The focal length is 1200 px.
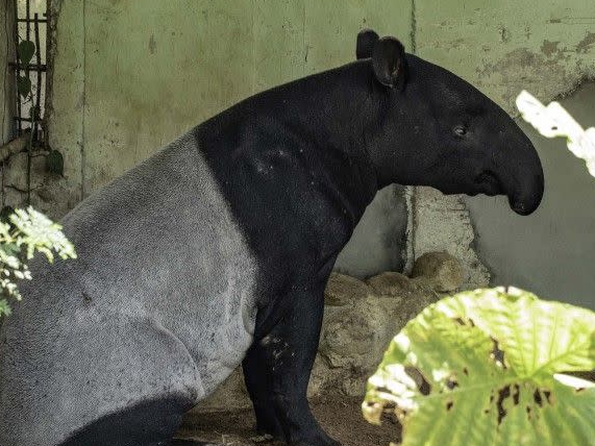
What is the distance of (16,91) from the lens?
5864 millimetres

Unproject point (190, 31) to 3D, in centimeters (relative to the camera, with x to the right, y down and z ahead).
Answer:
(-52, -93, 589)

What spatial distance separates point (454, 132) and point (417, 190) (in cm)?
152

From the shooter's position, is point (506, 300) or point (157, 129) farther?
point (157, 129)

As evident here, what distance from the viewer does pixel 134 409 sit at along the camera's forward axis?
4118 millimetres

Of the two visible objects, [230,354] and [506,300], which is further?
[230,354]

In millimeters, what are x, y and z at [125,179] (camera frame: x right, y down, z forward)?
(-642, -162, 4504)

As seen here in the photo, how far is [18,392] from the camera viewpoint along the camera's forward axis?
160 inches

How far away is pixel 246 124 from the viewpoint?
454 cm

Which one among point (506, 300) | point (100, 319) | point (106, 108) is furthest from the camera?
point (106, 108)

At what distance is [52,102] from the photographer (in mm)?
5851

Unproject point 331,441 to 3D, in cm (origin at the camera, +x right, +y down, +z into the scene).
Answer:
(13, 86, 472)

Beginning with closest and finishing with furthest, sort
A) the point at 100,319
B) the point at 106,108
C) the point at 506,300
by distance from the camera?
the point at 506,300 → the point at 100,319 → the point at 106,108

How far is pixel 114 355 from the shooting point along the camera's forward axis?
408 cm

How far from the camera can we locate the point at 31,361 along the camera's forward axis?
13.3ft

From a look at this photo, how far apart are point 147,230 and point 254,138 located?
0.56m

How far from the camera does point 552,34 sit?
607 centimetres

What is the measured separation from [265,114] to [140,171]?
52 centimetres

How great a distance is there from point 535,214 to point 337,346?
1.34 metres

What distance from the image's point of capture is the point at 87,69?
585 cm

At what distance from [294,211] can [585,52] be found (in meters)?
2.31

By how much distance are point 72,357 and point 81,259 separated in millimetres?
363

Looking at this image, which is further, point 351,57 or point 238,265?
point 351,57
